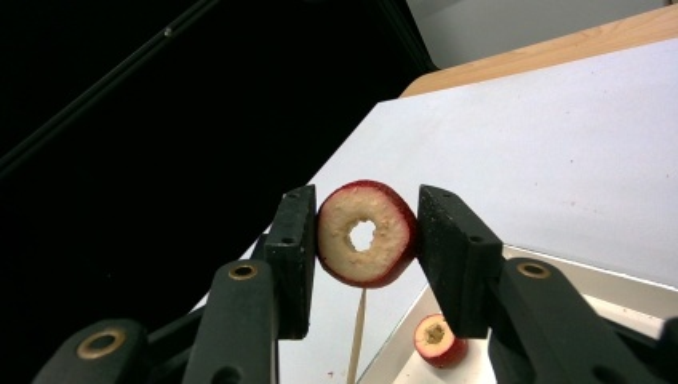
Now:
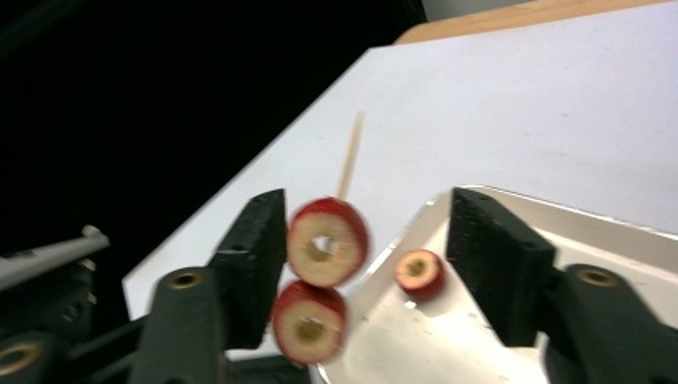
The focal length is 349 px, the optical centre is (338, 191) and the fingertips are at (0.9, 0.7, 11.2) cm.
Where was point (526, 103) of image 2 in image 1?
[532, 150]
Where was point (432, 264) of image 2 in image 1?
[449, 330]
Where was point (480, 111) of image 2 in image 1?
[487, 160]
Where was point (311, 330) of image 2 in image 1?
out of view
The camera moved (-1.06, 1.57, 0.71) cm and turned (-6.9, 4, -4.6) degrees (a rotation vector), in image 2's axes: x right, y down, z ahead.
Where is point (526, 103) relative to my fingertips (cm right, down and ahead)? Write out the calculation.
Same point in image 1: (532, 150)
Lens distortion: small
Corrected for the turn = (532, 150) rotated by (6.9, -4, 4.6) degrees = (509, 124)
Disparity in y = 124 - 103 = 21 px
Pixels from centre = 124 - 191 = -67 px
Depth = (focal length × move down - pixels from centre × move ahead) / disparity = (349 × 1.57 - (-67) × 0.71) / 21 = (547.93 - (-47.57)) / 21 = 595.5 / 21 = 28.4 cm
Right of the camera ≈ 15.5 cm
Down from the camera ≈ -7.3 cm
Offset = (right, down, depth) - fingertips = (15.5, -7.3, 28.4) - (0.9, 0.7, 11.2) = (14.6, -8.0, 17.2) cm
Would closing now pinch that exact spot? no
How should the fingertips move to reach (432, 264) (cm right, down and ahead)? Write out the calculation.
Same point in image 1: (449, 330)
Lens distortion: small
Corrected for the turn = (449, 330) rotated by (6.9, -4, 4.6) degrees = (410, 288)
Disparity in y = 288 - 264 = 24 px
Pixels from centre = 288 - 191 = 97 px
Depth = (focal length × move down - pixels from centre × move ahead) / disparity = (349 × 1.57 - 97 × 0.71) / 24 = (547.93 - 68.87) / 24 = 479.06 / 24 = 20.0 cm
Right of the camera = (x - centre x) × depth / focal length = (432 - 338) × 20.0 / 349 = 5.4 cm
Down from the camera = (y - centre y) × depth / focal length = (264 - 191) × 20.0 / 349 = 4.2 cm
Offset = (right, down, depth) - fingertips = (5.4, 4.2, 20.0) - (0.9, 0.7, 11.2) = (4.5, 3.5, 8.8) cm
Would closing now pinch that exact spot? no
